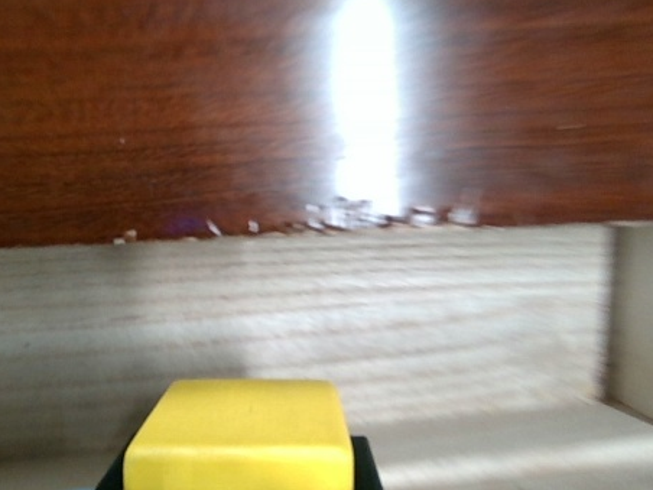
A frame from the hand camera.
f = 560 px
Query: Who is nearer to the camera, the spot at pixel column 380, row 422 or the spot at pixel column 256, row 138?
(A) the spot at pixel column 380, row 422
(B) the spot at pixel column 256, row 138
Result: B
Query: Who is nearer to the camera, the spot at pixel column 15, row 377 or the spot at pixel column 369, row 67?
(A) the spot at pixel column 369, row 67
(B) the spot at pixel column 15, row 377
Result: A
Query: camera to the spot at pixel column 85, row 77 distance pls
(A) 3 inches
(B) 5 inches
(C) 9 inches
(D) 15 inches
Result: B
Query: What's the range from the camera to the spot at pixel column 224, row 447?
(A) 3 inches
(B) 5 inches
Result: B
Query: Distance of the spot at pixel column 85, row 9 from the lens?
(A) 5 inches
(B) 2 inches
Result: A
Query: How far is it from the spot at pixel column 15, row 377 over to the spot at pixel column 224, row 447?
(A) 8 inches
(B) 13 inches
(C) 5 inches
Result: C
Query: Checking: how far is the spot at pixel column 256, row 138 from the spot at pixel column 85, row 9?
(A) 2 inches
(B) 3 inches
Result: A
